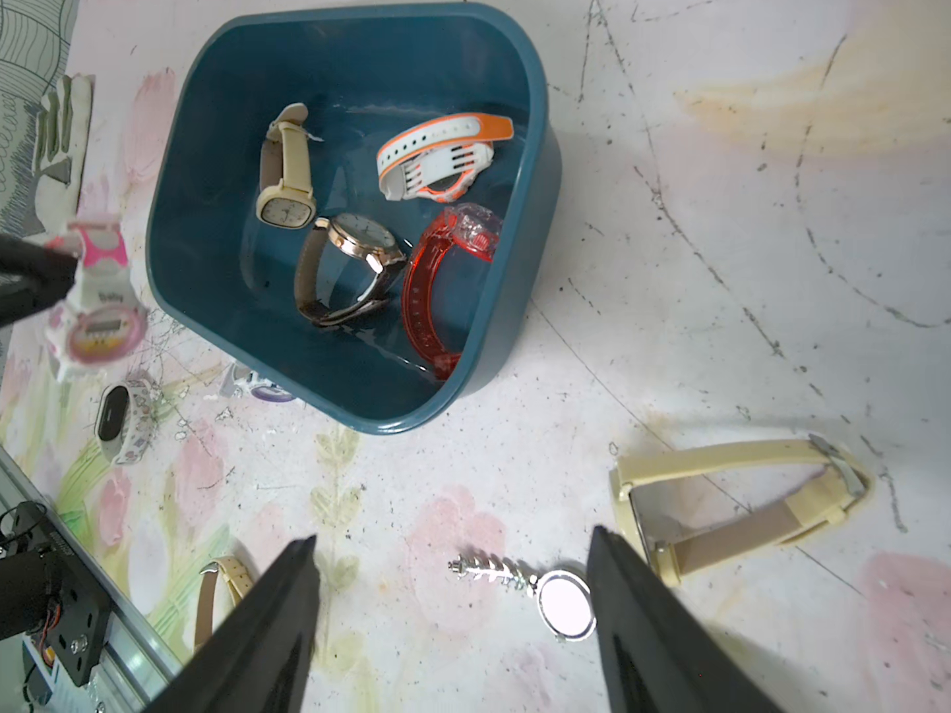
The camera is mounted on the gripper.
fingertips to the cream buckled watch at <822, 503> along approach axis: 4.2 centimeters
fingertips → the strap at <225, 569>: 26.3 centimeters
the cream buckled watch at <822, 503> sideways correction: right: 12.1 centimeters
